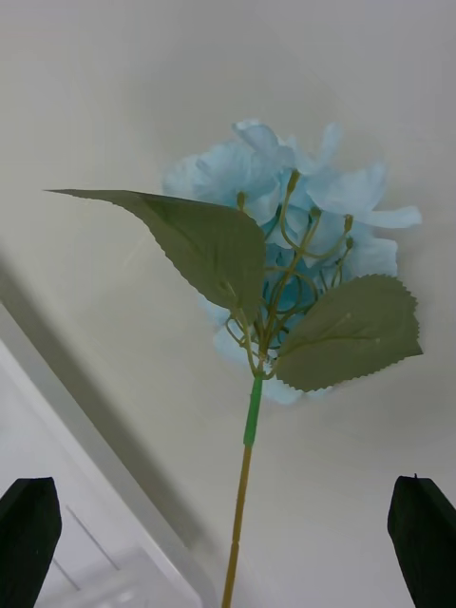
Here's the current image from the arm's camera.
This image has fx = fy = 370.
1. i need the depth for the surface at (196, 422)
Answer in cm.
roughly 28.8 cm
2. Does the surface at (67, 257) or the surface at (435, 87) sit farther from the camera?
the surface at (67, 257)
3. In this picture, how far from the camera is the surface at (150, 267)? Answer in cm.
roughly 26.6 cm
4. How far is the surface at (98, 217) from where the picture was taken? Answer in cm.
roughly 26.3 cm
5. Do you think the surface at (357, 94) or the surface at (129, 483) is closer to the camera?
the surface at (357, 94)
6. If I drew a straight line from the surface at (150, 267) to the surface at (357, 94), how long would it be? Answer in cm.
roughly 17.5 cm
